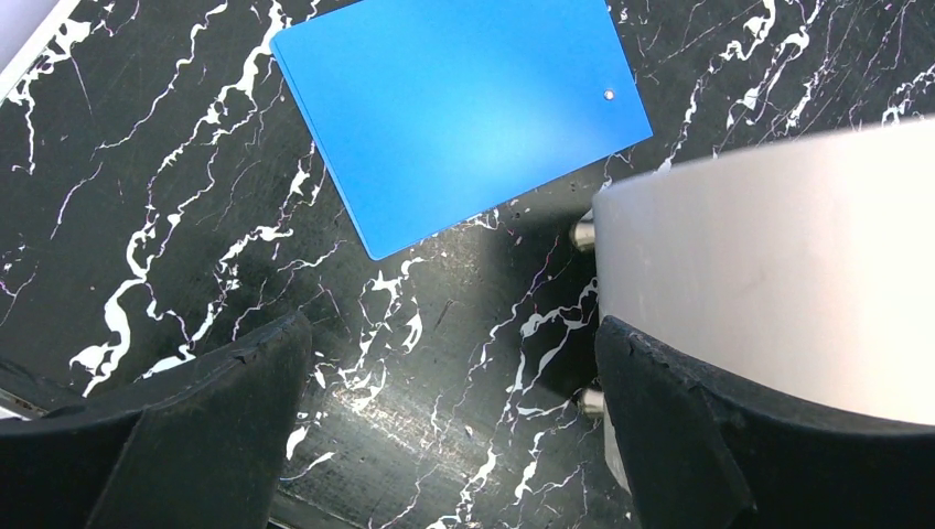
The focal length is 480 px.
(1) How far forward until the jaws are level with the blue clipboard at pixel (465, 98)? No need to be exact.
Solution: 9 inches
